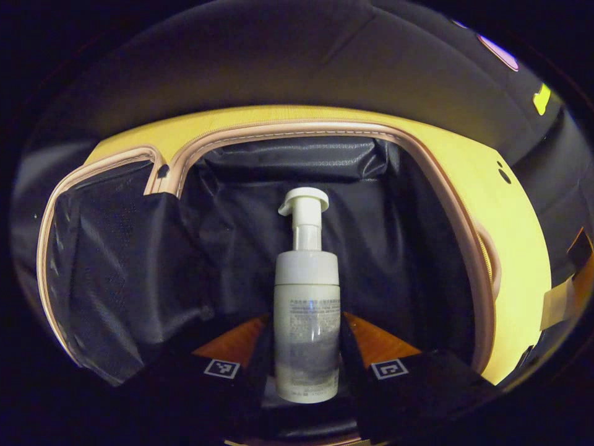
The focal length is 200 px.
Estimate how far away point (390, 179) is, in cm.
20.1
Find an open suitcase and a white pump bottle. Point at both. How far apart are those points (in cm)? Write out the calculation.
Open suitcase: pixel (456, 204), depth ≈ 12.8 cm
White pump bottle: pixel (307, 291), depth ≈ 11.3 cm
Difference in the image plane ≈ 13.4 cm
Depth difference = 12.8 - 11.3 = 1.5 cm
Straight-line distance = √(difference in the image plane² + depth difference²) = √(13.4² + 1.5²) = 13.5 cm
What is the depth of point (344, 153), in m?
0.181
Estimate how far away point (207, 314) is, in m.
0.122
